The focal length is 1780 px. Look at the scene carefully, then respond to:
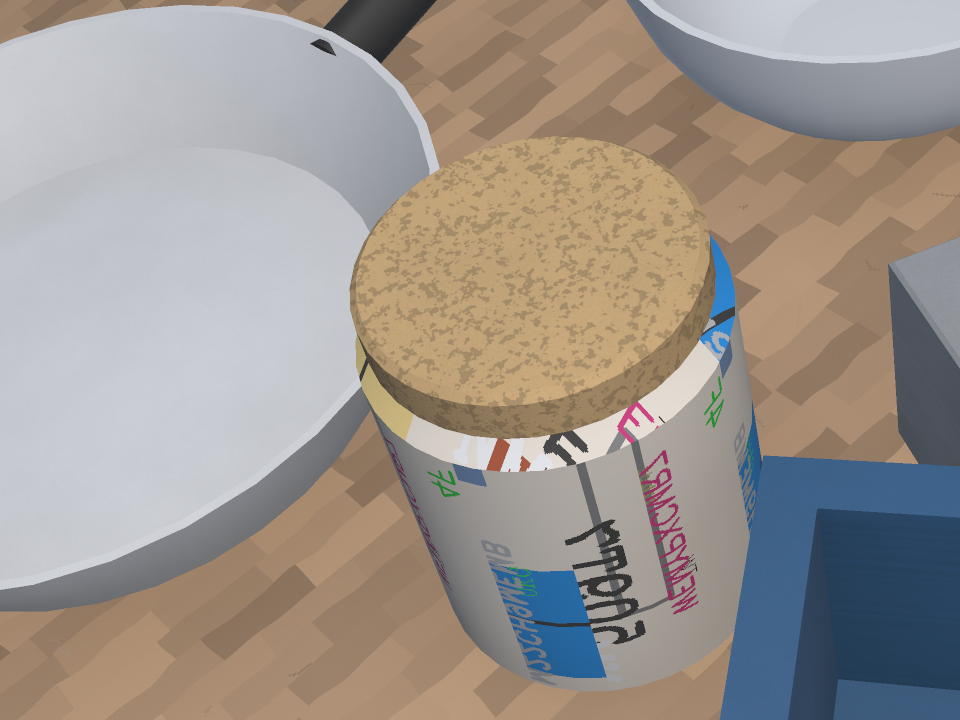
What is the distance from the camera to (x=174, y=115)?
2.036 ft

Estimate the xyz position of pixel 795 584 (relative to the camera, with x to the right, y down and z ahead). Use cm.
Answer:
(6.6, 4.7, 37.2)

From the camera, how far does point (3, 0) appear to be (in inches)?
28.21

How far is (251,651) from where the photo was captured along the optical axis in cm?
48.3

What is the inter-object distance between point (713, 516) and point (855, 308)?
128mm

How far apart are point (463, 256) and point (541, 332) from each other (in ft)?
0.102

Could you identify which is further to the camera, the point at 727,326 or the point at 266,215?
the point at 266,215

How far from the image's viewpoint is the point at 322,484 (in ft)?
1.692

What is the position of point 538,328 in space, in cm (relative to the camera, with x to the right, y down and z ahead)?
(1.2, -0.7, 37.6)

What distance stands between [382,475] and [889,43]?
0.731ft

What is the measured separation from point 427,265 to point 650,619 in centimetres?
10.2

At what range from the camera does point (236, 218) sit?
59.4 centimetres

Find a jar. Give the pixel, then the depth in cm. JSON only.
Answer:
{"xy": [565, 406], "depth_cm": 36.7}

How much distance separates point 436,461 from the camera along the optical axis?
387 millimetres

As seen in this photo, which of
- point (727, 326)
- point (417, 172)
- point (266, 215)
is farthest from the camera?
point (266, 215)

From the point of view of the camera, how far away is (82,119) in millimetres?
625

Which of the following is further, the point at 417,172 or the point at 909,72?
the point at 417,172

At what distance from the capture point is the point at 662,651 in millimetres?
435
